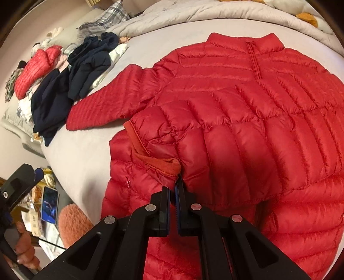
Judging by depth only, is point (161, 73) nearer to the viewer than point (161, 122)? No.
Distance from the red puffer jacket at (247, 103) to point (209, 49), in centimeters? 18.3
Can you see whether point (251, 92) or point (224, 52) is farther from the camera? point (224, 52)
How much is the distance from point (224, 52) to point (161, 122), in centimeters? 21.9
delta depth point (59, 144) vs the red puffer jacket at (247, 103), in centimeters? 28.0
